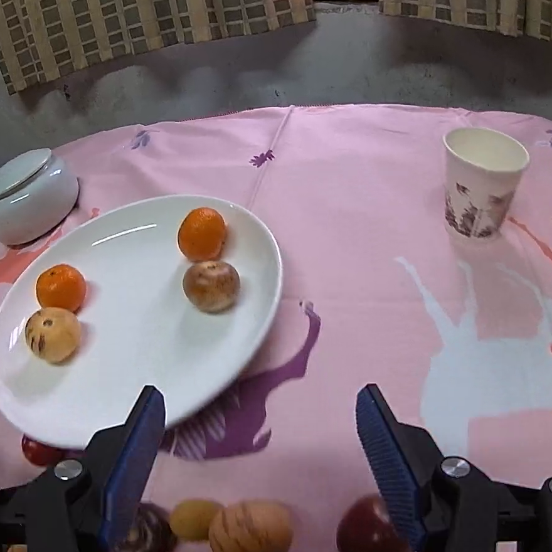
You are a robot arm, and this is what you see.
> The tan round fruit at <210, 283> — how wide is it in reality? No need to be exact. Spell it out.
Four centimetres
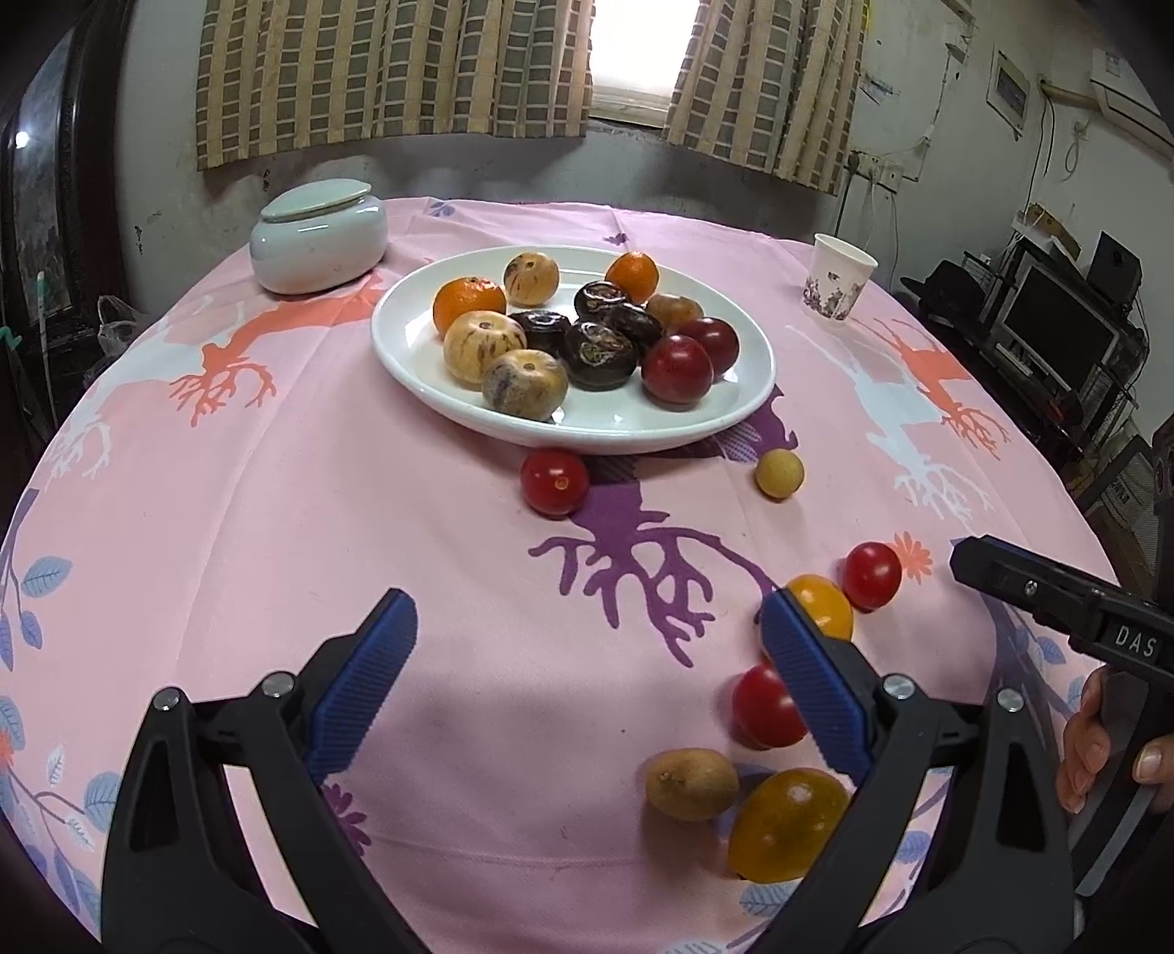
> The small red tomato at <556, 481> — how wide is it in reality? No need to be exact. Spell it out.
Three centimetres
